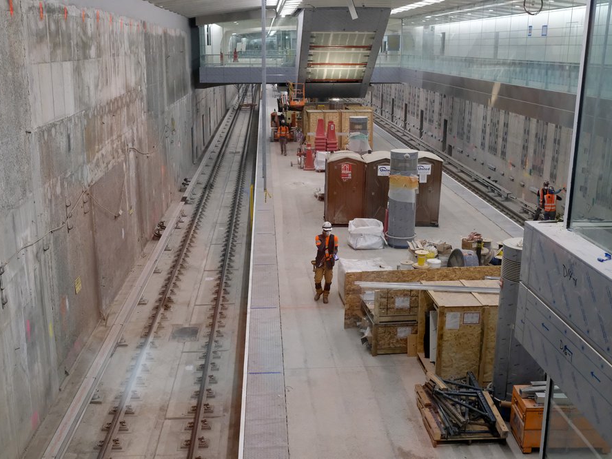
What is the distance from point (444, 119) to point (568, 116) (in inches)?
664

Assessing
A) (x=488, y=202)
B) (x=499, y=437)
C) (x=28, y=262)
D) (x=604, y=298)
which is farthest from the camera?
(x=488, y=202)

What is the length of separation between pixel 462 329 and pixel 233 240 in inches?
455

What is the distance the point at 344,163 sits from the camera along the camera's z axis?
1586 cm

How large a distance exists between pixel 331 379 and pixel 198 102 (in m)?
25.4

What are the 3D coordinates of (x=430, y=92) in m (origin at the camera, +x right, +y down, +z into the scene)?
(7.13, -7.88, 38.55)

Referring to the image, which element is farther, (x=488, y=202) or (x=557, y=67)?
(x=488, y=202)

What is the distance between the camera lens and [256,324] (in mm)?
10557

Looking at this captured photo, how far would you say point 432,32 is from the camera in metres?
36.7

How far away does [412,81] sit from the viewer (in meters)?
36.9

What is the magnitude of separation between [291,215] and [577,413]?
12479 millimetres

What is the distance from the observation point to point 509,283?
7.76 metres

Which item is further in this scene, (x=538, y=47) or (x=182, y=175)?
(x=182, y=175)

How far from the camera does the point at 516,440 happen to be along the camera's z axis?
749 cm

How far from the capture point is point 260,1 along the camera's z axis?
84.8ft

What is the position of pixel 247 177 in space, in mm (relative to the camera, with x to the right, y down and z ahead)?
(-2564, -2263, 29098)

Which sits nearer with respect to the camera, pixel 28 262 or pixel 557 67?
pixel 28 262

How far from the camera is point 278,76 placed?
32.5 metres

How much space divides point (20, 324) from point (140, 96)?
10.0 metres

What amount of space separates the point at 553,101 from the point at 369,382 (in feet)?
44.9

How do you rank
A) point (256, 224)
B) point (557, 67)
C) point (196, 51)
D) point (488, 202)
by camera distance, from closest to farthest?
point (256, 224)
point (557, 67)
point (488, 202)
point (196, 51)

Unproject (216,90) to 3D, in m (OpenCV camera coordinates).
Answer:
(-5.95, -9.19, 44.24)

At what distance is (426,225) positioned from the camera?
1615 cm
